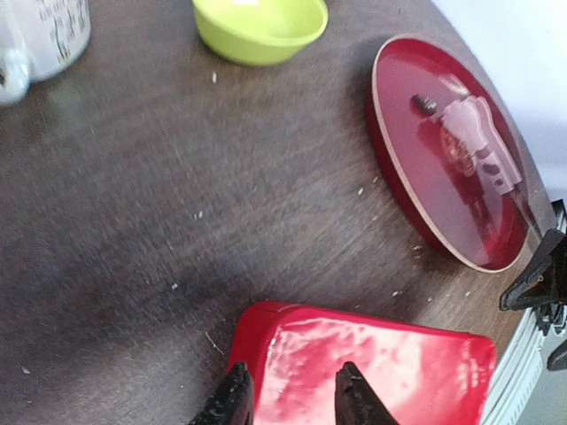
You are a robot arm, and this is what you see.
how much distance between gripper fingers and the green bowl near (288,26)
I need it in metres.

0.268 m

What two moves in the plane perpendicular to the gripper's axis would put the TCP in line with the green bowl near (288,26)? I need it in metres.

0.006 m to the left, then 0.153 m up

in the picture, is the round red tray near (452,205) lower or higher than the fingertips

higher

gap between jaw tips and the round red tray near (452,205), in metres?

0.267 m

